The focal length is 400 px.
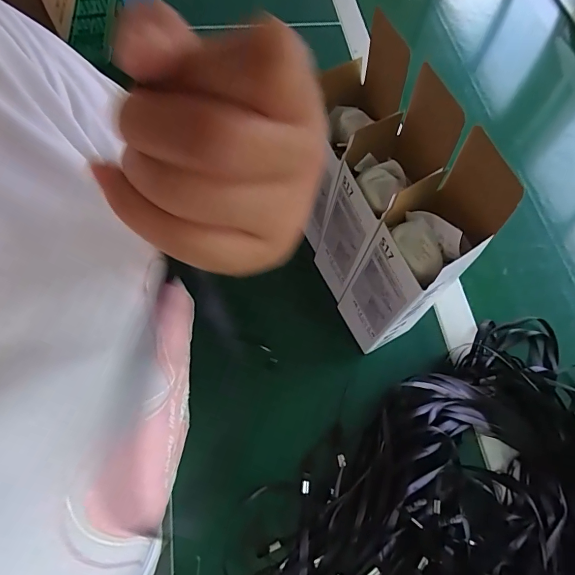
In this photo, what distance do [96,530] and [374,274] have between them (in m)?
0.247

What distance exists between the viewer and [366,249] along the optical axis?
33.1cm

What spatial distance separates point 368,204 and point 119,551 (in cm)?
25.9

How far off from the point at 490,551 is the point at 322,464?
158 mm

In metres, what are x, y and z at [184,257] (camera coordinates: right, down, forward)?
(-0.035, -0.010, 0.139)

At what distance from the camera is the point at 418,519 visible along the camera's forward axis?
344 mm

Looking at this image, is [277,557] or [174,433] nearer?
[174,433]

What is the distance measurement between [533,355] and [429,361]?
0.417ft

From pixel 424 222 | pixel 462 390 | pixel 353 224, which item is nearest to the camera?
pixel 424 222

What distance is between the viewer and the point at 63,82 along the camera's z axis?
0.235 metres

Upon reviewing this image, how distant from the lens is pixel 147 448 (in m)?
0.231

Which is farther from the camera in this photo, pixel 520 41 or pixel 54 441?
pixel 520 41

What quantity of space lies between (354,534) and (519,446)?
0.185 meters

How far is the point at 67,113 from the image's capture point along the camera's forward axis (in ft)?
0.759

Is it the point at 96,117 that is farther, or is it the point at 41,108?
the point at 96,117

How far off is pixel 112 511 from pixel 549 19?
118.7cm

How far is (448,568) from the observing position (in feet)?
1.107

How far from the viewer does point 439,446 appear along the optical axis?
1.193 feet

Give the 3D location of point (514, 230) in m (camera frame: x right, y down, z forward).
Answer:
(0.298, -0.074, 0.501)

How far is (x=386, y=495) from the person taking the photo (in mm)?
352

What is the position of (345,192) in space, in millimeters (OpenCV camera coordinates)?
(50, -79, 328)

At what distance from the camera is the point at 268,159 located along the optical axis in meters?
0.121

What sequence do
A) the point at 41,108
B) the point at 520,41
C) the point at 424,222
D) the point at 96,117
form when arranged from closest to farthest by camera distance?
the point at 41,108
the point at 96,117
the point at 424,222
the point at 520,41
